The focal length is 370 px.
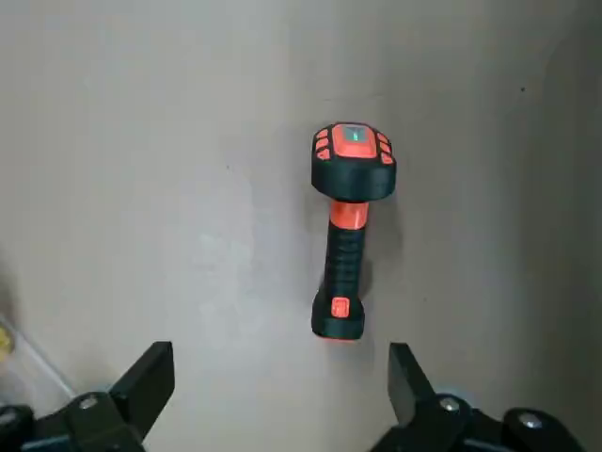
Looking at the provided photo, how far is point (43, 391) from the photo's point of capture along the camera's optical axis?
16.49 inches

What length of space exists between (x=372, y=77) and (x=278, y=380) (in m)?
0.339

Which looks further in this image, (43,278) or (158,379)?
(43,278)

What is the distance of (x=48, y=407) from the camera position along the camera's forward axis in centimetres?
42.2

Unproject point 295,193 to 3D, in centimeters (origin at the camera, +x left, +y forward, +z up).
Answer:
(0.7, 38.0, 3.9)

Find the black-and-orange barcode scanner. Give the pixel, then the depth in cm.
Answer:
[348, 227], 30.8 cm

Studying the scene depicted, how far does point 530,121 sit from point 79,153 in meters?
0.464

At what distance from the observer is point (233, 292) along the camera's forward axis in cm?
39.7

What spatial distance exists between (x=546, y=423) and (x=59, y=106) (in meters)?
0.457

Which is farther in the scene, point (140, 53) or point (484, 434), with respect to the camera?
point (140, 53)

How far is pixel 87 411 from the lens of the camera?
0.095m

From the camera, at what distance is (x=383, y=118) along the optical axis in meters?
0.367

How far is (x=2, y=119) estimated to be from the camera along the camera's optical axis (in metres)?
0.377

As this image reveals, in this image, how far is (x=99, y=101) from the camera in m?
0.372

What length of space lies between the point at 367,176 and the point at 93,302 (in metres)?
0.330

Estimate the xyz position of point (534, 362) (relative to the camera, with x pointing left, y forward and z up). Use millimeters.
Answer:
(-256, 398, -144)

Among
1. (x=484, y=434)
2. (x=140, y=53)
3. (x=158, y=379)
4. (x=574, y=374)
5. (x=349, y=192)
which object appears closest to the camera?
(x=484, y=434)

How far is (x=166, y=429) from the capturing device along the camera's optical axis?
422 millimetres
